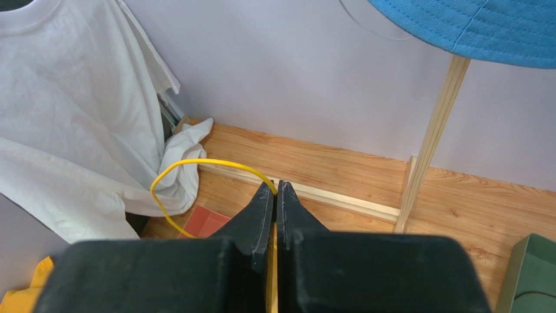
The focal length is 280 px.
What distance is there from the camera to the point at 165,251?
3.3 cm

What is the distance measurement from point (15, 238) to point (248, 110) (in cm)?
54.4

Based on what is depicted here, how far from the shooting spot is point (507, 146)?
0.45 meters

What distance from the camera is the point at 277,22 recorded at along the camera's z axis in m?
0.43

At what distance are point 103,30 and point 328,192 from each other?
49.7 cm

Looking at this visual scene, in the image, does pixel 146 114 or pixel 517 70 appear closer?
pixel 517 70

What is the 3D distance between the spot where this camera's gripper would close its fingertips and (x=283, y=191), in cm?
2.6

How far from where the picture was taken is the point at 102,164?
16.83 inches

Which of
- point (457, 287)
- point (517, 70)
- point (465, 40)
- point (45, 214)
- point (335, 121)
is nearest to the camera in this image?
point (457, 287)

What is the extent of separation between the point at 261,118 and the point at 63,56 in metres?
0.39

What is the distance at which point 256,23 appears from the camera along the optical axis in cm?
44.4

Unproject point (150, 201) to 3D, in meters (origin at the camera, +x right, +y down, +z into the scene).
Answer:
(-0.221, 0.082, 0.500)

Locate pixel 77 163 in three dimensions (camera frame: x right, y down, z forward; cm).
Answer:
(-26.9, 1.1, 37.9)

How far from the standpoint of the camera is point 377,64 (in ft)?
1.37

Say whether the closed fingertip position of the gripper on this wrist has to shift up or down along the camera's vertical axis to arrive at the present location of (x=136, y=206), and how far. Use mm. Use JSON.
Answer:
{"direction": "down", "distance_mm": 69}

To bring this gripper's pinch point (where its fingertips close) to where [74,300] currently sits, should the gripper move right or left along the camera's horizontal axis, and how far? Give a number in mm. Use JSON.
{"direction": "left", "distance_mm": 21}

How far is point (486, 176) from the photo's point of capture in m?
0.52

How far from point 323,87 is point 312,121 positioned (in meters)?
0.11

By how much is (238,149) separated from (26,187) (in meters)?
0.45

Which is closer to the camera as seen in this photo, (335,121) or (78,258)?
(78,258)

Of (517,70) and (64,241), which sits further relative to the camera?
(64,241)

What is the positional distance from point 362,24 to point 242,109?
35.7cm

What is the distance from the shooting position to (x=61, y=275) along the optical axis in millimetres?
32

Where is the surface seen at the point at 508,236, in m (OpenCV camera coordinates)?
(0.391, 0.136, 0.463)

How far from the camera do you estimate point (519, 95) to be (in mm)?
367

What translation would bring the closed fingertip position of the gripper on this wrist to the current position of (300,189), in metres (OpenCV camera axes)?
(0.053, 0.050, 0.412)

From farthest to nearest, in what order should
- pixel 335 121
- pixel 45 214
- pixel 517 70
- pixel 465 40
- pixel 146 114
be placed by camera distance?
1. pixel 146 114
2. pixel 335 121
3. pixel 517 70
4. pixel 45 214
5. pixel 465 40
